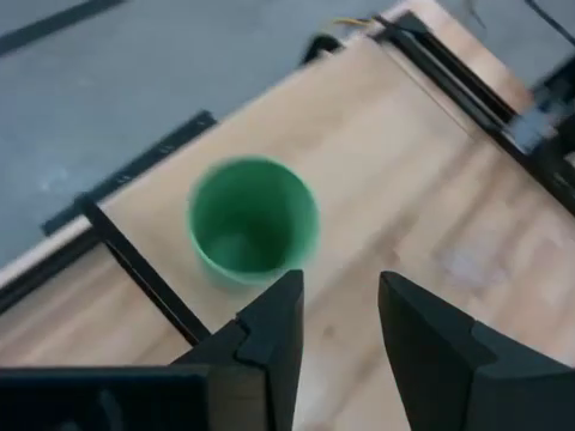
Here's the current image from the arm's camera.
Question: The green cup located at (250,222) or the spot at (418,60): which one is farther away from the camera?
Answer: spot at (418,60)

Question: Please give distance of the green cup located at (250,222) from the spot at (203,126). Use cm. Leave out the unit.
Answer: 71.5

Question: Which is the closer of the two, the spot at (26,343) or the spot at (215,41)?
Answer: spot at (26,343)

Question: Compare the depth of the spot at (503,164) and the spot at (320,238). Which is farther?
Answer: spot at (503,164)

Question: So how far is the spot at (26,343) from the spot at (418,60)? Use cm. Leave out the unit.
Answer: 73.7

